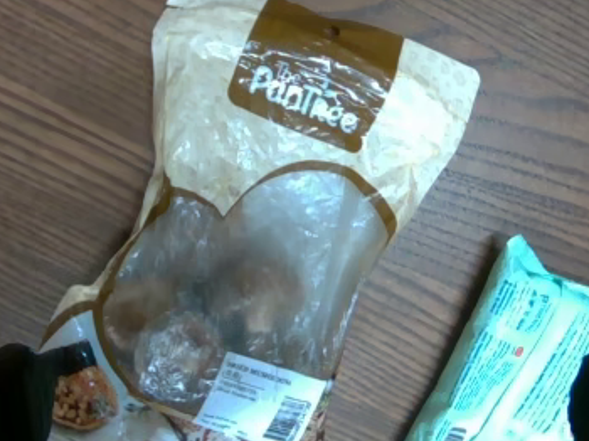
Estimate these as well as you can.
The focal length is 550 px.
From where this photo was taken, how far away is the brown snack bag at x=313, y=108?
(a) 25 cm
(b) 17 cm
(a) 25 cm
